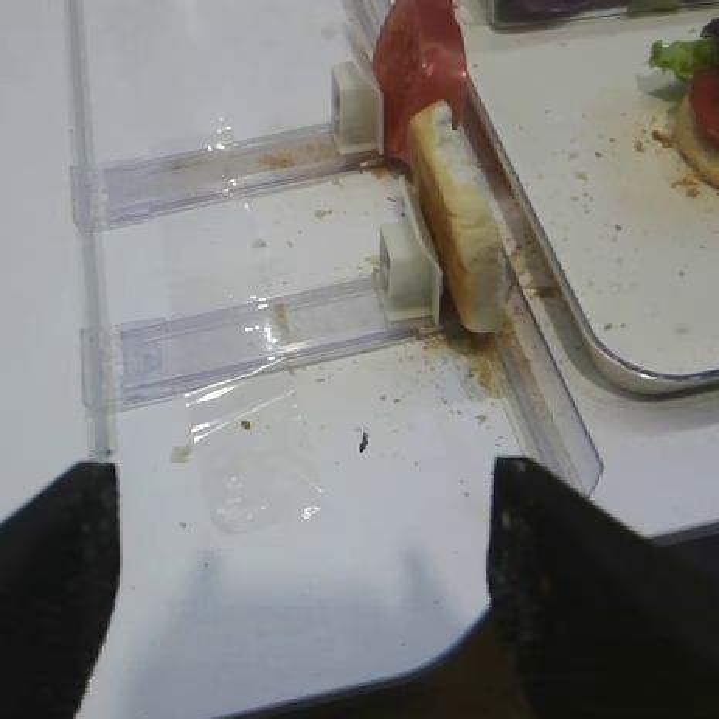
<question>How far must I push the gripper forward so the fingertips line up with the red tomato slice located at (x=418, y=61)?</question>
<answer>about 0.250 m</answer>
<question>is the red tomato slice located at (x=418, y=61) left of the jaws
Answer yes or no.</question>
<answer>no</answer>
